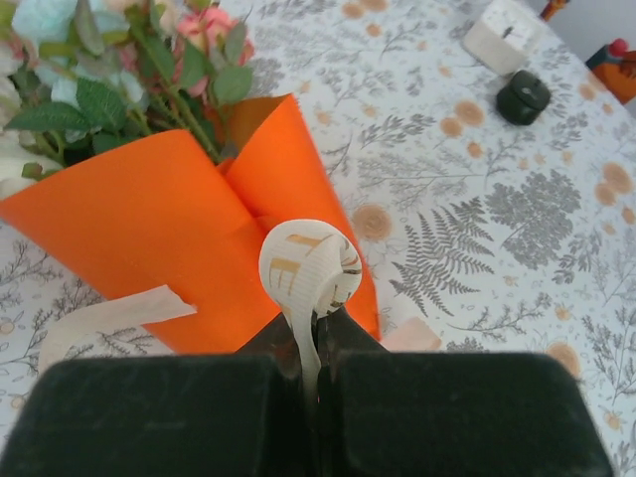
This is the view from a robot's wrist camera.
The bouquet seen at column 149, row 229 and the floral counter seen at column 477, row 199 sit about 350mm from each other.
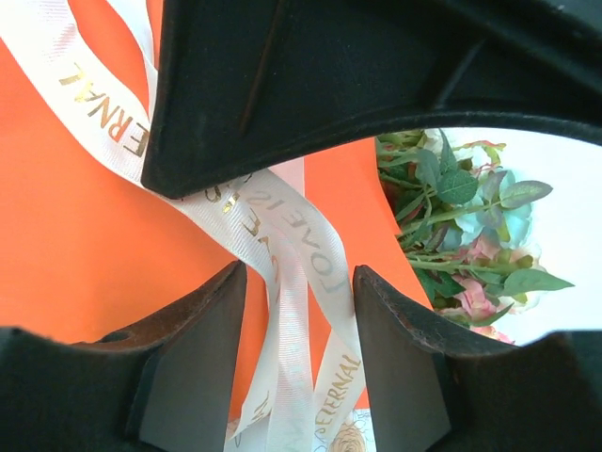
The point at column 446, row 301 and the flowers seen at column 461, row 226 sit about 63mm from each other.
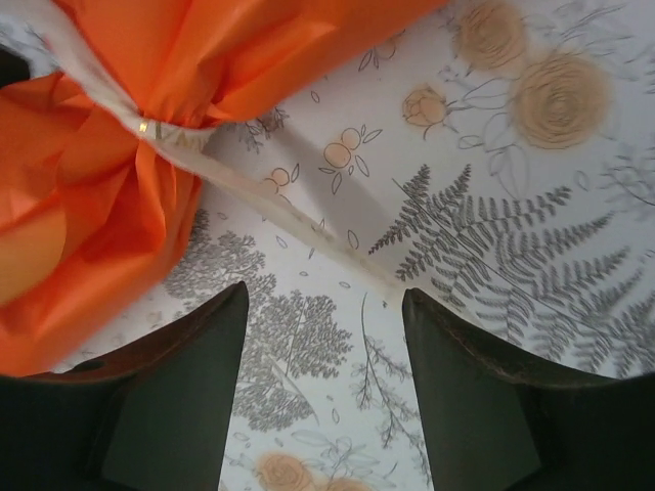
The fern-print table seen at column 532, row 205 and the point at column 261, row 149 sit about 129mm from each other.
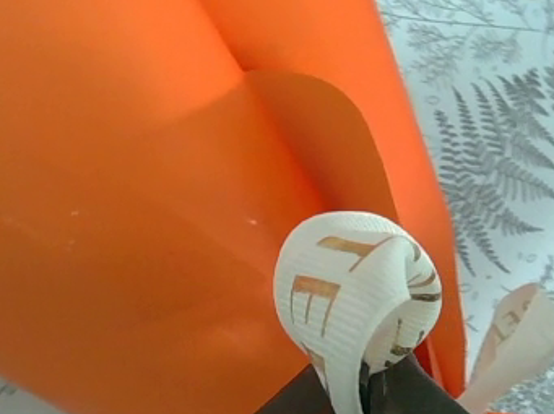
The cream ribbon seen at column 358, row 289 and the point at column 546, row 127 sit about 349mm from each other.
